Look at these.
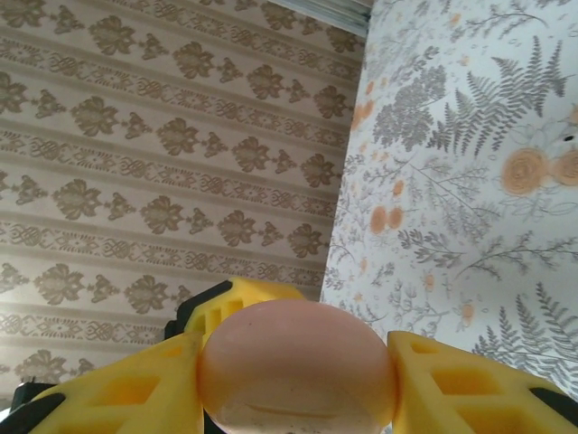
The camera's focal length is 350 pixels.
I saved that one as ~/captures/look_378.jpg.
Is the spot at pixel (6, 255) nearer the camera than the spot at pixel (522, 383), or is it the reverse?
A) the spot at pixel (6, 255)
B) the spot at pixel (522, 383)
B)
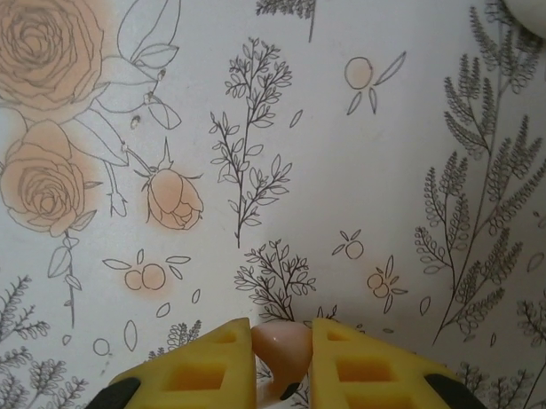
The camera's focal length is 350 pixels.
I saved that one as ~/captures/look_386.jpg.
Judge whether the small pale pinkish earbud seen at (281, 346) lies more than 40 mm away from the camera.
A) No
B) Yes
B)
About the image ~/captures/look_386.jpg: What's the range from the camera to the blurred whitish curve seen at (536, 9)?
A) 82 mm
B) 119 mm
A)
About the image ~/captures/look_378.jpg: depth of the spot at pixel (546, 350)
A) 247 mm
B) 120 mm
A)
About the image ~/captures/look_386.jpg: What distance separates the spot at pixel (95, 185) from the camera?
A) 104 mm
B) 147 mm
A)
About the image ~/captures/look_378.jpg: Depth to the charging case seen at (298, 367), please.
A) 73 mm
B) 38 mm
A)
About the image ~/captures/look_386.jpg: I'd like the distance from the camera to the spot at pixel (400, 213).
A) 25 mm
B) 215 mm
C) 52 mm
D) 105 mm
D)
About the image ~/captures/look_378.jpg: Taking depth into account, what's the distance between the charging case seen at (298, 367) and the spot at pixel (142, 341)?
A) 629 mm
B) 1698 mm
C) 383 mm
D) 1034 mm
A)
